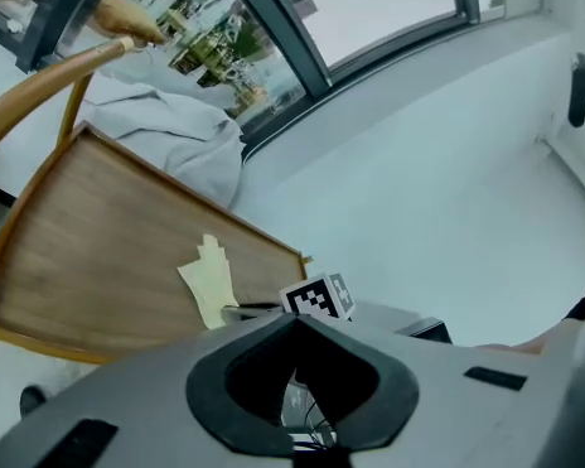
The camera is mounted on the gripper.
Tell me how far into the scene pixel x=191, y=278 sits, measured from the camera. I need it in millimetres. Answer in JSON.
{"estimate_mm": 276}
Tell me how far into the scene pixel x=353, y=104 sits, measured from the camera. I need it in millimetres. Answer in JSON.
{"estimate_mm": 550}
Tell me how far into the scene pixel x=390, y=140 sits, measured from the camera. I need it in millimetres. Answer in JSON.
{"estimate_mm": 532}
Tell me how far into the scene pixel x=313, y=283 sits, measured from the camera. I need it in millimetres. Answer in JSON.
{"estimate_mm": 230}
